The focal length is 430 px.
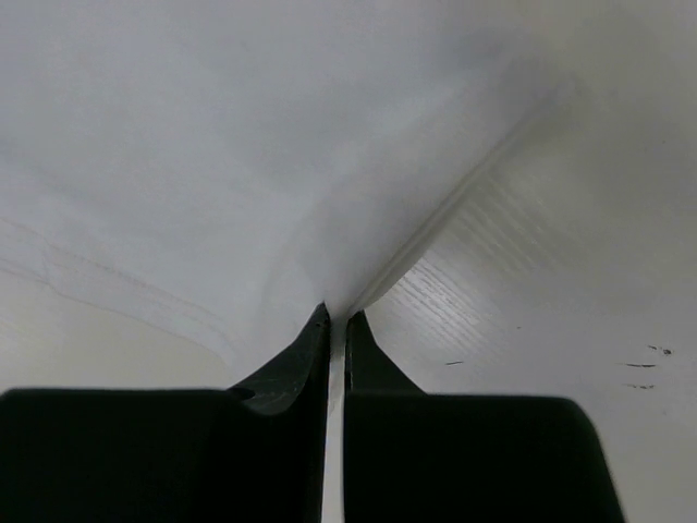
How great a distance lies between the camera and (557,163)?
0.142 m

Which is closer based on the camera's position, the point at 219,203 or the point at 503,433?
the point at 503,433

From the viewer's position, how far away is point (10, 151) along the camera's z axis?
0.520 feet

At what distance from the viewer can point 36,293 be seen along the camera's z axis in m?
0.206

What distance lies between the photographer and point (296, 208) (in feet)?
0.533

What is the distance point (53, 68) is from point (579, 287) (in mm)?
205

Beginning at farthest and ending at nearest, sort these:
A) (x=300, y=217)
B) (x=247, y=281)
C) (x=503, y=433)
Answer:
(x=247, y=281)
(x=300, y=217)
(x=503, y=433)

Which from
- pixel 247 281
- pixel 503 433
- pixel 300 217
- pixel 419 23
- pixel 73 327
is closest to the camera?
pixel 503 433

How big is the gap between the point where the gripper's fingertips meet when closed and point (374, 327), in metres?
0.046

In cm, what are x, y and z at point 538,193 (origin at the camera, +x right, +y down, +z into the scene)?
(6.3, -2.3, 14.8)

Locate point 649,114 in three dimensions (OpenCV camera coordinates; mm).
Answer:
(89, -44, 130)

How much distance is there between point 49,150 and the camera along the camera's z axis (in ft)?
0.518

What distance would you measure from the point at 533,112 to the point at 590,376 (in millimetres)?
124

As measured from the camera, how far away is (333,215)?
0.160m

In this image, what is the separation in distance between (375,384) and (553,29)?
0.366ft

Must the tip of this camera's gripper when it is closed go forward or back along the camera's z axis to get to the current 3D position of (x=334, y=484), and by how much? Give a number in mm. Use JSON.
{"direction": "back", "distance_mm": 87}

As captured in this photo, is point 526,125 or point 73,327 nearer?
point 526,125

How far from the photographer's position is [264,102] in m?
0.144

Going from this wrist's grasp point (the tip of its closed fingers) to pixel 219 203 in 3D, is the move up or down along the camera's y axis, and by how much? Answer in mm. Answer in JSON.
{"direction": "up", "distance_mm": 41}

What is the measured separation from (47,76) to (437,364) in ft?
0.620

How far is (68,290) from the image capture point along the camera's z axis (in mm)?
200

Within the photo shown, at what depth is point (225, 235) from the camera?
6.86 inches

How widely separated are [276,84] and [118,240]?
0.097 metres

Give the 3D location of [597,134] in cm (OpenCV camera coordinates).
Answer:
(7.6, -3.9, 13.5)

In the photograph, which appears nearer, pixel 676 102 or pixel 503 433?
pixel 503 433

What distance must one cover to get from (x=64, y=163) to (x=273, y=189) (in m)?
0.081

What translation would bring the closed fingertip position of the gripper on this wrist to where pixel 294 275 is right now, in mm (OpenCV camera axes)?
(-21, -12, 30)
